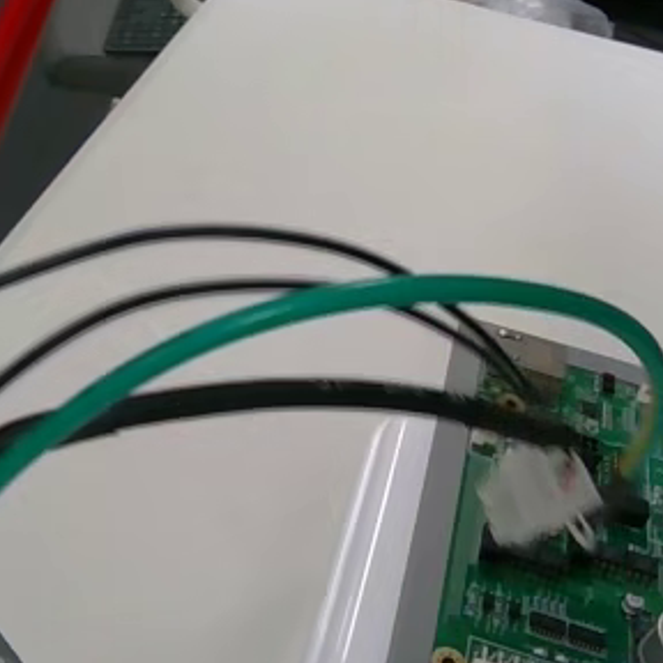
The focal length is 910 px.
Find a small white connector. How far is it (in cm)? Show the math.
Position in the image: (544, 500)
Edges: (477, 495), (601, 498)
Apparent size = √((601 − 477)² + (498 − 495)²) = 124 px
Physical size ≈ 4.0 cm
Depth = focal length × physical size / apparent size = 910 × 4.0 / 124 = 29.4 cm
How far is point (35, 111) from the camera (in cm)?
200.8
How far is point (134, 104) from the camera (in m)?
0.686
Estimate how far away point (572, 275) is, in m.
0.595
